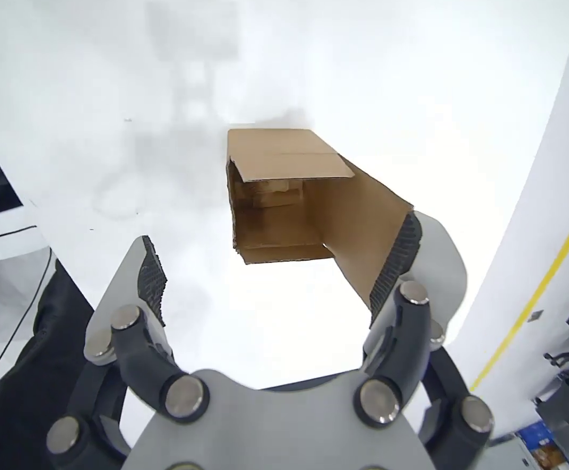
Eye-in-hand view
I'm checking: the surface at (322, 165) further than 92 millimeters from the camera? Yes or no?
Yes
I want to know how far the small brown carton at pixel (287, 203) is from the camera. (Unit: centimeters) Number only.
27
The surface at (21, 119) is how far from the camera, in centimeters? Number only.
20
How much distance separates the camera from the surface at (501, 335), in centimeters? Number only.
197
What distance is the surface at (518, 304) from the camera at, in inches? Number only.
69
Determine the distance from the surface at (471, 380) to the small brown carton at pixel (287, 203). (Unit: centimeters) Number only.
311
